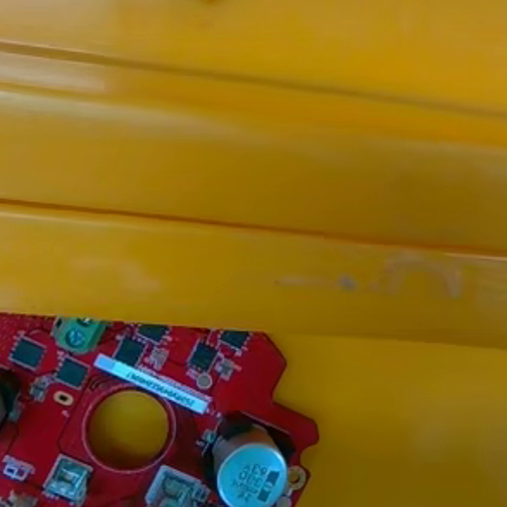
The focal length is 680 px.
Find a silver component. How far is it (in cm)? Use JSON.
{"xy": [254, 469], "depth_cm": 14.7}
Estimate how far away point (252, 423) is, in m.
0.162
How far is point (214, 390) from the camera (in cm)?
16.1
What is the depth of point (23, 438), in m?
0.153
